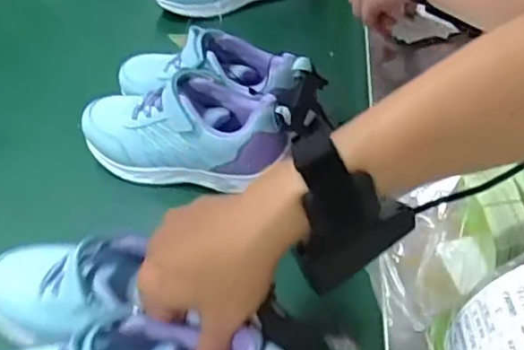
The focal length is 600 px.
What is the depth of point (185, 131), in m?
0.519
